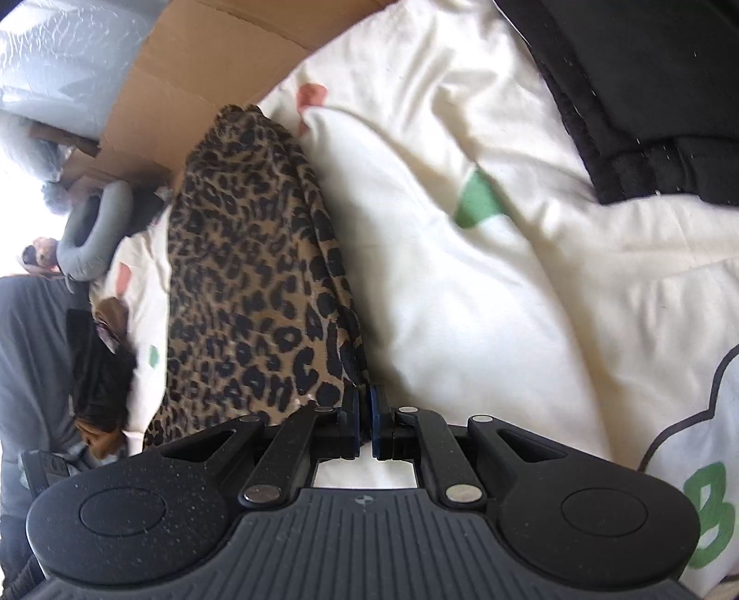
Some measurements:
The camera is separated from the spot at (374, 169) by 223 mm.
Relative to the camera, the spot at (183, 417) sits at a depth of 296 mm.
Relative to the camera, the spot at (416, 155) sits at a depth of 201 mm.
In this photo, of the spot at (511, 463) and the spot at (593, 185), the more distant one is the spot at (593, 185).
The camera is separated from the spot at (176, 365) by 340 mm.
